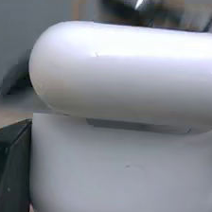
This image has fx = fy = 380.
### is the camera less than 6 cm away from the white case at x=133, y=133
no

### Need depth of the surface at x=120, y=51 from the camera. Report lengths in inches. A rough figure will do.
Around 3 in.

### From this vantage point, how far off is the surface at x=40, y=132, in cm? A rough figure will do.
The camera is 9 cm from the surface at x=40, y=132.

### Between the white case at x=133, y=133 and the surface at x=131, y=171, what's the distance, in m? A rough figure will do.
About 0.01 m, straight-line.

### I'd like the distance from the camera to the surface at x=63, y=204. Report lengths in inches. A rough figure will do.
Around 3 in.

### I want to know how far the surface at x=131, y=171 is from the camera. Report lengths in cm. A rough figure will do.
It's about 9 cm away.

